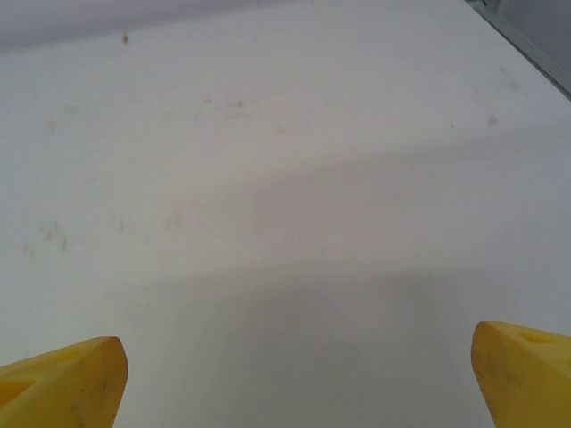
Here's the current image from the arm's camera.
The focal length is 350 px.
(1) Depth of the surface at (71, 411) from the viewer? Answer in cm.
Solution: 7.4 cm
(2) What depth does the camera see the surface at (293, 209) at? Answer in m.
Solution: 0.203 m
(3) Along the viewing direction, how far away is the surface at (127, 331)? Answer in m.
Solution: 0.169 m
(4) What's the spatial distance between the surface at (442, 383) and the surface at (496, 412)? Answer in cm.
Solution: 6.1 cm
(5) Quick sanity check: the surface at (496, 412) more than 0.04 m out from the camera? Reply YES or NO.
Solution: YES
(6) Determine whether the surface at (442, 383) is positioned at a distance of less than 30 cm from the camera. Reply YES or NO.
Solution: YES
